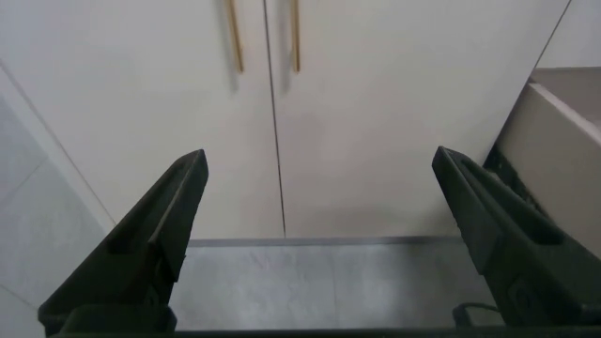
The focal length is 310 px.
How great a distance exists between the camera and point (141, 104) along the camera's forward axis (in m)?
0.468

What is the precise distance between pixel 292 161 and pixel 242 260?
369 millimetres

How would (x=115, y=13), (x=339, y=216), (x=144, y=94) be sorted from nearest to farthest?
(x=115, y=13), (x=144, y=94), (x=339, y=216)

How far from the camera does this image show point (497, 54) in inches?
16.63

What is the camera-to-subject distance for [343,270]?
0.767 m

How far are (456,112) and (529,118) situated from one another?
0.410 feet

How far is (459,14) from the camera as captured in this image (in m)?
0.385

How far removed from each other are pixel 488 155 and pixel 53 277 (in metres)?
0.856

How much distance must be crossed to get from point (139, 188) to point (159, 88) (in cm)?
23.3

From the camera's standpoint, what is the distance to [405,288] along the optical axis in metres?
0.738

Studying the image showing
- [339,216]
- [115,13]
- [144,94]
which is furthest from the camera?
[339,216]

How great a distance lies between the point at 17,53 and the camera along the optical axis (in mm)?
418

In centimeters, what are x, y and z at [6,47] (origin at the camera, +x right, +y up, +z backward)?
(-40.0, 17.1, -41.2)

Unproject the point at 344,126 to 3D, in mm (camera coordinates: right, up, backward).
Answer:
(74, 75, -500)

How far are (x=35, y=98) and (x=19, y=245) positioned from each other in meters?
0.237

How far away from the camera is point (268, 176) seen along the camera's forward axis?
1.882 feet

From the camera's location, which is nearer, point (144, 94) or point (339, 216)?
point (144, 94)

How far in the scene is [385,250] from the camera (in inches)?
31.48

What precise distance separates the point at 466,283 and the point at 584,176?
0.426 m

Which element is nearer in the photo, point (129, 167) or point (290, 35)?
point (290, 35)

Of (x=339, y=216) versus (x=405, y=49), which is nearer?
(x=405, y=49)

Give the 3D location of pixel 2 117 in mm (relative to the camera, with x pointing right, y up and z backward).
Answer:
(-438, 80, -444)

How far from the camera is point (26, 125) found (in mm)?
476
